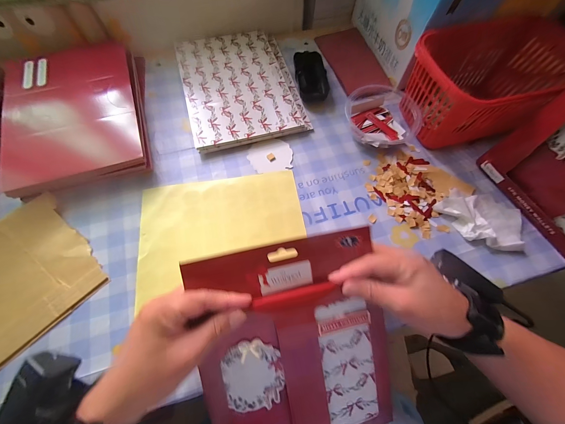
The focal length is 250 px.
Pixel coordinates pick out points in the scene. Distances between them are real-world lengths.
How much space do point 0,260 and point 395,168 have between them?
542mm

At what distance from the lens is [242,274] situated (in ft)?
0.802

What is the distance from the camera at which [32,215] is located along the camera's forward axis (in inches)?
12.84

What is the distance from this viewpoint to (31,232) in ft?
1.049

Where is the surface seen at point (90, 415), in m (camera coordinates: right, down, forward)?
(-0.135, 0.143, 0.174)

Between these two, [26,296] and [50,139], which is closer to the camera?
[26,296]

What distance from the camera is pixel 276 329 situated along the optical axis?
24.5 cm

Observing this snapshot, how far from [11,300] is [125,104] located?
0.325 metres

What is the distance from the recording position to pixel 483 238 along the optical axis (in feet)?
1.088

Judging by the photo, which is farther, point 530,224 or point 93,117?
point 93,117

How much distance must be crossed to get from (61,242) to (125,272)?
97 mm

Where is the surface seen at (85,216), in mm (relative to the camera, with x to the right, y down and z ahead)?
(-269, 6, 339)

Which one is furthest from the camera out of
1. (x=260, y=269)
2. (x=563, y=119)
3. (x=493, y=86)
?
(x=493, y=86)

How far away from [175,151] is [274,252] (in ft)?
0.827

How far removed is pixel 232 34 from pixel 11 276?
52.6 centimetres

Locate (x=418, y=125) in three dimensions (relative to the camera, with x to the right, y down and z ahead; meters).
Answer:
(0.218, -0.137, 0.395)

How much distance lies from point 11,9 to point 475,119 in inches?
28.23

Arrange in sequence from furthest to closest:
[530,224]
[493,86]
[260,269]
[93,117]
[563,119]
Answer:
[493,86] → [93,117] → [530,224] → [563,119] → [260,269]

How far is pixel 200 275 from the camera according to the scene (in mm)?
234

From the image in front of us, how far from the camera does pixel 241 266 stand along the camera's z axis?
24.6 cm

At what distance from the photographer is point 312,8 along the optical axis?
50.3cm

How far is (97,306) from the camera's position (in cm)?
29.3

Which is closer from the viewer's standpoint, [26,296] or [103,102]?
[26,296]
